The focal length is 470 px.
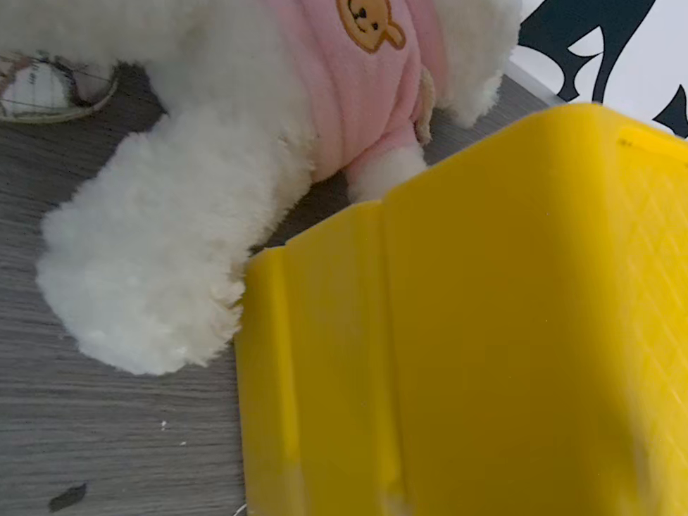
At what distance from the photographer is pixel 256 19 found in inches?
8.74

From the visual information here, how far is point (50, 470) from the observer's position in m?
0.234

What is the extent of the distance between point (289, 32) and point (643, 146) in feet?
0.545

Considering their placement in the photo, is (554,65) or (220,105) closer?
(220,105)

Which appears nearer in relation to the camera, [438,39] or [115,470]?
[115,470]

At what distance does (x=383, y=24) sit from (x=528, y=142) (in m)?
0.167

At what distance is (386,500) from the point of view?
0.144 metres

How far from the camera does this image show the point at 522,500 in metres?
0.099

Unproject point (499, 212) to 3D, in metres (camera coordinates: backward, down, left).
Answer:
(-0.109, -0.010, -0.037)

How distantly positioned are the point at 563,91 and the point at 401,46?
0.322 metres

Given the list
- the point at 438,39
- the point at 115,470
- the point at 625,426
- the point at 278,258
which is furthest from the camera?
the point at 438,39

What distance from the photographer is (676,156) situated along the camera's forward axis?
0.364 feet

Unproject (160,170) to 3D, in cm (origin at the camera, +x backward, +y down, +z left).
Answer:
(-21.0, -3.0, 6.5)

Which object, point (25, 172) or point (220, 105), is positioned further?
point (25, 172)

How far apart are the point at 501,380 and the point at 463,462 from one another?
0.025m

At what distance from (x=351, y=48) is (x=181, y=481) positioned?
0.211 m

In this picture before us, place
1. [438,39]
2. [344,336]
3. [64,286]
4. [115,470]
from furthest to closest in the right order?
[438,39]
[115,470]
[64,286]
[344,336]

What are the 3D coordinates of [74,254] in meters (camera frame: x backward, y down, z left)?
(-0.195, 0.000, 0.088)

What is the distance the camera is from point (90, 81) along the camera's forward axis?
24.0cm

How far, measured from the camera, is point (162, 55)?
0.722 feet

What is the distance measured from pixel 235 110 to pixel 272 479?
150mm

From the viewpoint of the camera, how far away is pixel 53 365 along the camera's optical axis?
24.2cm

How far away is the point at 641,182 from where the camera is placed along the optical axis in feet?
0.332
